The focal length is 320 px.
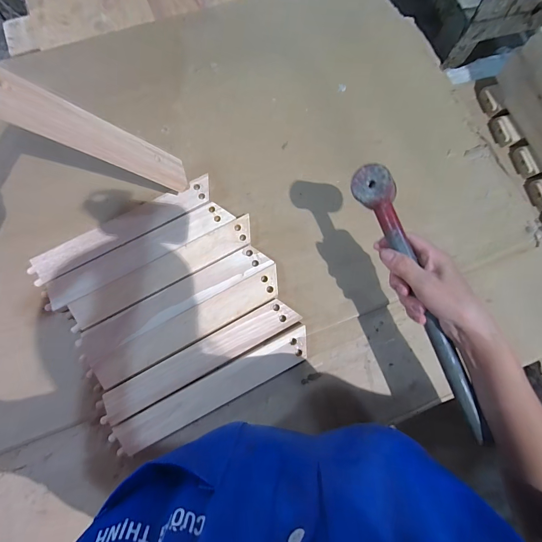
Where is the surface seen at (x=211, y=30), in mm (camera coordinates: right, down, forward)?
(-108, -433, 574)

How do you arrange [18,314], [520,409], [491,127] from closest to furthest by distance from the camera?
[520,409] → [18,314] → [491,127]

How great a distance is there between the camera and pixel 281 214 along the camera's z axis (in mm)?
505

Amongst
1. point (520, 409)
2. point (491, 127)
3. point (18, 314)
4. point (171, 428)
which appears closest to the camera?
point (520, 409)

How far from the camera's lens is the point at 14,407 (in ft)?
1.414

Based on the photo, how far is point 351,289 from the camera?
0.476 m

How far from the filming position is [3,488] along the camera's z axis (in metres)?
0.411

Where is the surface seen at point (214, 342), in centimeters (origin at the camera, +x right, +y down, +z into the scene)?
(-7.8, 9.8, 43.9)

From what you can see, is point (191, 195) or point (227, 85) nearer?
point (191, 195)

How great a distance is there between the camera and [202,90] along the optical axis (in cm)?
55.0

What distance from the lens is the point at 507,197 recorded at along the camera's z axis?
0.493m

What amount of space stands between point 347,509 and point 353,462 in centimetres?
3.6

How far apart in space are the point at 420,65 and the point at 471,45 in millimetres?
207

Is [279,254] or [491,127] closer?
[279,254]

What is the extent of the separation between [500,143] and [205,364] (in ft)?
2.278

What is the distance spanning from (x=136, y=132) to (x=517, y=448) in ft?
2.063

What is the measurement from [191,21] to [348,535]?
749 mm

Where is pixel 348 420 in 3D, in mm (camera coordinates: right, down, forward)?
(107, 205, 439)

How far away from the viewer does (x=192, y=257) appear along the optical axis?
0.470 meters

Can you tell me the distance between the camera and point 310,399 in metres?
0.446

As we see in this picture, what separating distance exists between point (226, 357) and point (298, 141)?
0.362 m

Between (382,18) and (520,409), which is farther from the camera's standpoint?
(382,18)

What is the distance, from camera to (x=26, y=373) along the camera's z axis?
1.445ft
